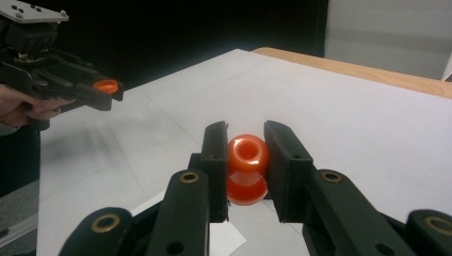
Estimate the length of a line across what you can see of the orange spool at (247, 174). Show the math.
Actual span ≈ 2.9 cm
Opposite edges: (247, 204), (249, 135)
Apparent span = √((249 − 247)² + (204 − 135)²) = 69 px
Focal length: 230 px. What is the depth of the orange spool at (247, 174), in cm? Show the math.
Distance = focal length × actual span ÷ apparent span = 230 × 2.9 ÷ 69 = 9.7 cm
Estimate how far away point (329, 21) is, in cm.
162.2
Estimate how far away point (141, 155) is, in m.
0.32
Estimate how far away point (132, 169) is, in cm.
30.0
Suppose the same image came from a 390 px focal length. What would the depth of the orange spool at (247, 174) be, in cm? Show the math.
Distance = focal length × actual span ÷ apparent span = 390 × 2.9 ÷ 69 = 16.4 cm
